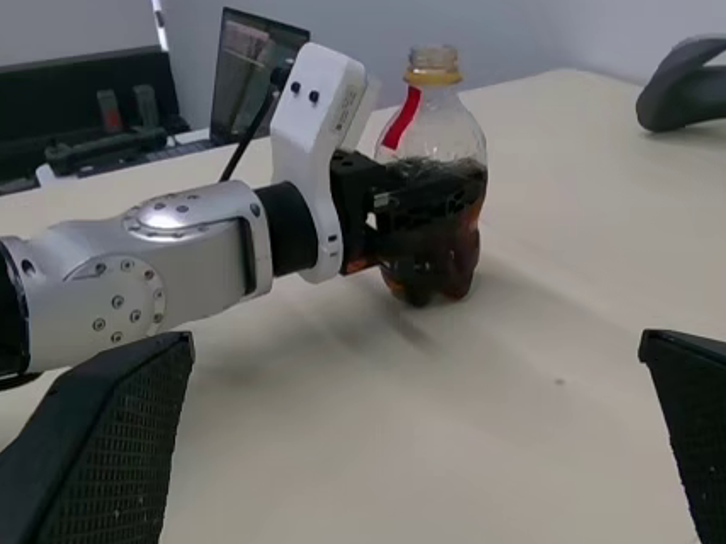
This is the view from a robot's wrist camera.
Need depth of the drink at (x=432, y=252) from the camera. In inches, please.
Approx. 15.2 inches
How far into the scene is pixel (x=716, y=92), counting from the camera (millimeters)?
Approx. 582 millimeters
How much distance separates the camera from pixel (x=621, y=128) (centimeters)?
Approx. 66.0 centimeters
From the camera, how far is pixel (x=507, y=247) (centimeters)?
Approx. 46.6 centimeters
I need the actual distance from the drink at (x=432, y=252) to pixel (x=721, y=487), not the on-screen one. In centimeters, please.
Approx. 30.8 centimeters
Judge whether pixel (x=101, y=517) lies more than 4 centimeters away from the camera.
Yes
